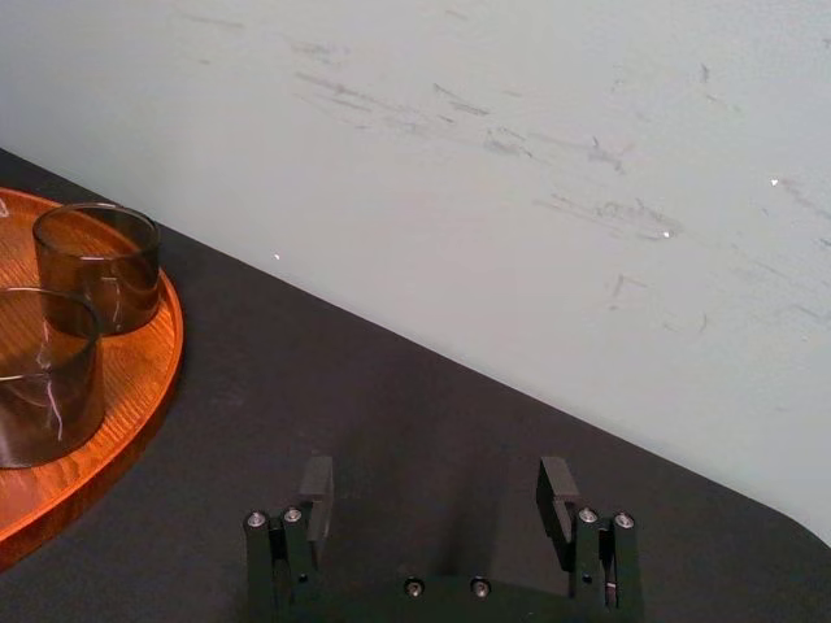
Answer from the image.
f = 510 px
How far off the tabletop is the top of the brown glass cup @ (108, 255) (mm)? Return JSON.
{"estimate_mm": 64}
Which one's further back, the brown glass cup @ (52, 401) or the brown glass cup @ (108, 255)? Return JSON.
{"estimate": "brown glass cup @ (108, 255)"}
